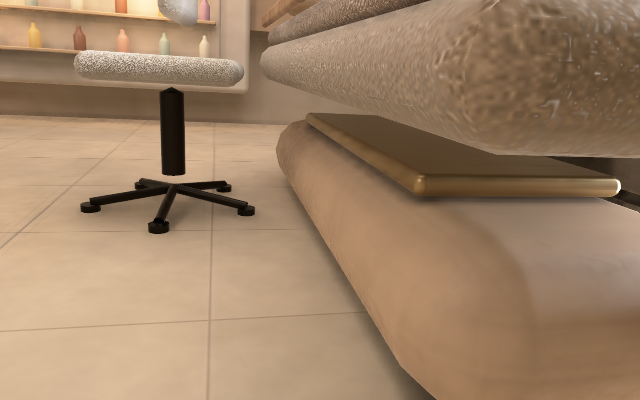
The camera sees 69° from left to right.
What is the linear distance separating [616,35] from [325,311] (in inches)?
33.55

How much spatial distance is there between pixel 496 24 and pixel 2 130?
375.9cm

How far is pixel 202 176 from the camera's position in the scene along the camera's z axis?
234.6cm

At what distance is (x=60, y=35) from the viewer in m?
3.705

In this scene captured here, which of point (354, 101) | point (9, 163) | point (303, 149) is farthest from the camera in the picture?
point (9, 163)

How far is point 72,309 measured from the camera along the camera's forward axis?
41.46 inches

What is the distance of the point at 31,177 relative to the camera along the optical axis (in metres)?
2.123

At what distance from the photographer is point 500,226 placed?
2.599 ft

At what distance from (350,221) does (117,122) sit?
356.8 cm

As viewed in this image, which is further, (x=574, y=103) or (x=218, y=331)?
(x=218, y=331)

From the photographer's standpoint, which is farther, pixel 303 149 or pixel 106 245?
pixel 303 149

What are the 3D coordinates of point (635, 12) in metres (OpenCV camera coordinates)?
(0.291, -0.173, 0.429)

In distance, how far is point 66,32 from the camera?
12.166 feet

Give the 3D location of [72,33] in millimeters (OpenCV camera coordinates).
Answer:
(-1981, -1332, 3719)

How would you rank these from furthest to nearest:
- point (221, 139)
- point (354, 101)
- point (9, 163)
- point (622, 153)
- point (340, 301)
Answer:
point (221, 139) → point (9, 163) → point (340, 301) → point (354, 101) → point (622, 153)

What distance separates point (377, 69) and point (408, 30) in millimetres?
88

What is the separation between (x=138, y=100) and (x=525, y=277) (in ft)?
13.845

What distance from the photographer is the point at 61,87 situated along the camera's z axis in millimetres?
4108

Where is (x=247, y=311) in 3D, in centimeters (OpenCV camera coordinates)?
(-17.1, 26.2, 109.3)

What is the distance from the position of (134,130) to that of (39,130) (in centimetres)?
64.6

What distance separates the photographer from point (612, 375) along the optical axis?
69.0 cm

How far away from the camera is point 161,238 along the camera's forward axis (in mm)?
1503
